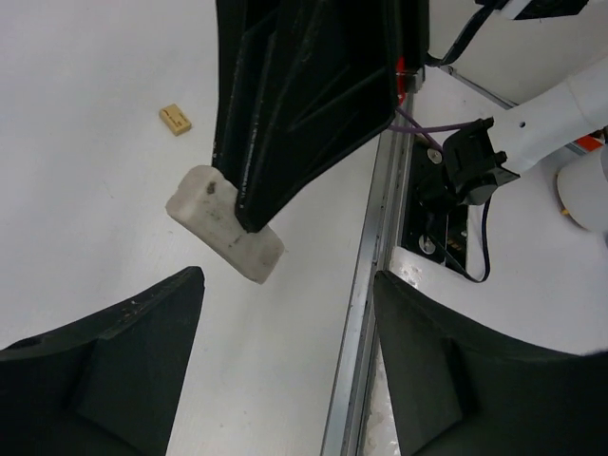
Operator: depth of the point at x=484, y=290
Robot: 544 mm
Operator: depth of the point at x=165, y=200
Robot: 402 mm
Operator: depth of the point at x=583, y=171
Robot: 649 mm
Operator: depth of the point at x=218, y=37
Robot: 133 mm
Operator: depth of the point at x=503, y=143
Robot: 411 mm
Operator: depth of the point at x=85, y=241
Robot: 356 mm
